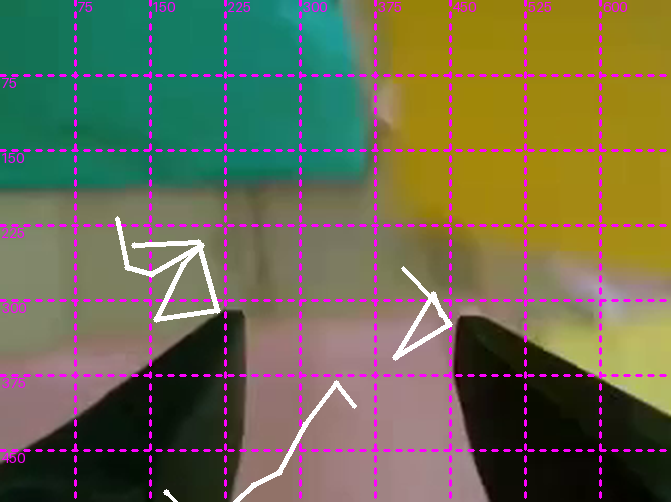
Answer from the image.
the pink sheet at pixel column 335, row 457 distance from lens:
30.2 cm.
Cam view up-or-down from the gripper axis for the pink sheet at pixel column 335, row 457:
Down.
